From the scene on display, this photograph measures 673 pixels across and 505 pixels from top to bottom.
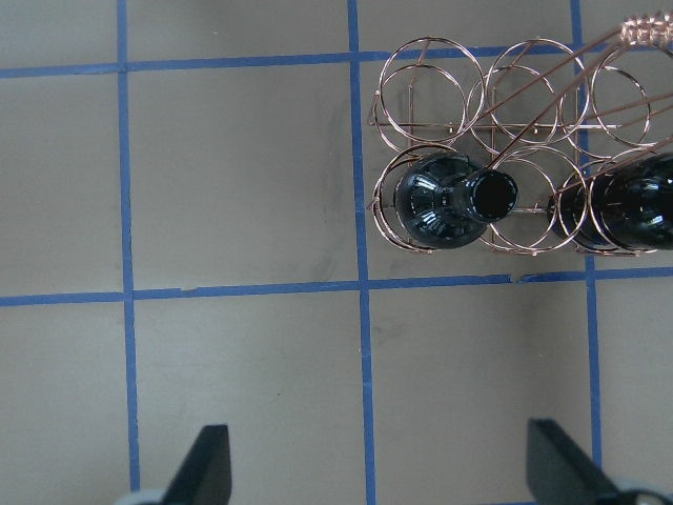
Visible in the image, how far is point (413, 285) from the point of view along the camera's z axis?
1.668 feet

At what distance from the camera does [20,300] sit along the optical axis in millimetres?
508

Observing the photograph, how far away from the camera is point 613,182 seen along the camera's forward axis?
390 millimetres

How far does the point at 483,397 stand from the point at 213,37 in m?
0.467

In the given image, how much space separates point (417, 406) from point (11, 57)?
0.559 metres

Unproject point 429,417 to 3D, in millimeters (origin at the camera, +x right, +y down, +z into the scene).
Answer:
(94, 171, 508)

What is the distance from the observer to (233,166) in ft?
1.667

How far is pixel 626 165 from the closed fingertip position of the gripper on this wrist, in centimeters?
34.2

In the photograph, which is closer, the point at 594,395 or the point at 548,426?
the point at 548,426

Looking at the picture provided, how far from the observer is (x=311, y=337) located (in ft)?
1.666

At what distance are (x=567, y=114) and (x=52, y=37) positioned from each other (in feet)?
1.782

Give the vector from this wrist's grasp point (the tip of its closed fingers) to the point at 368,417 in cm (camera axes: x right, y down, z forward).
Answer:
(1.9, 11.3, 34.7)

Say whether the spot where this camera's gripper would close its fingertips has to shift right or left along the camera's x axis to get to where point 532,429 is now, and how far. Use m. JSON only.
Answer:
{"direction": "right", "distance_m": 0.045}

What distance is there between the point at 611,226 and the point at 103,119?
0.491 meters

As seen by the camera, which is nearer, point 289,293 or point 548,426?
point 548,426

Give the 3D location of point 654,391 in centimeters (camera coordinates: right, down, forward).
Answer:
(33.1, 14.6, 50.9)

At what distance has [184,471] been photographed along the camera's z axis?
0.384 ft

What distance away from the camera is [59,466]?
507 mm

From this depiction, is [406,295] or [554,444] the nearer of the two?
[554,444]

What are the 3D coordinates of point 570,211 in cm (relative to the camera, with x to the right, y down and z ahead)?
(21.1, -3.7, 44.6)

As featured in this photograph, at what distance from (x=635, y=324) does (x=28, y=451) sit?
2.124 ft

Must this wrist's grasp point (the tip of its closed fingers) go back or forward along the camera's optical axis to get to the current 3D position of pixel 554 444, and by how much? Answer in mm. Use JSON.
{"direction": "back", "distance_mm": 33}

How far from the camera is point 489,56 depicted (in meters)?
0.510

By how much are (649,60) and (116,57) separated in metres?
0.558

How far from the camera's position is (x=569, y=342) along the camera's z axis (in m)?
0.509
